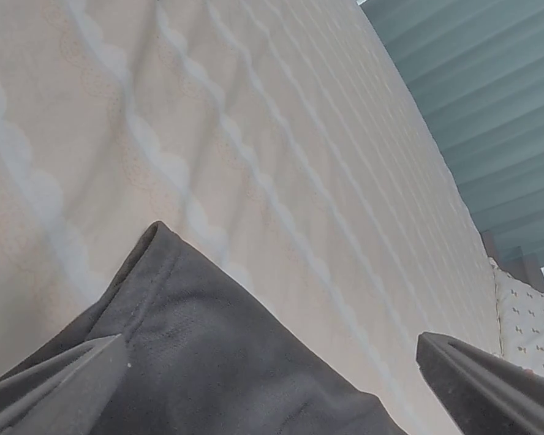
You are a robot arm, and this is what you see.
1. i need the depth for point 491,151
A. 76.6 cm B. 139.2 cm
B
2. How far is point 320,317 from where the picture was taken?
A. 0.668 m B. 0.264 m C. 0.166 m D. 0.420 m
B
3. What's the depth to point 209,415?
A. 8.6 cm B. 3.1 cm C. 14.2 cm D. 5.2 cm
C
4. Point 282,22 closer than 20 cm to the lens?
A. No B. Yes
A
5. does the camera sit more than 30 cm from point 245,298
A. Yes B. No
B
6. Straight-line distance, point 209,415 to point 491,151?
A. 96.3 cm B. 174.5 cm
B
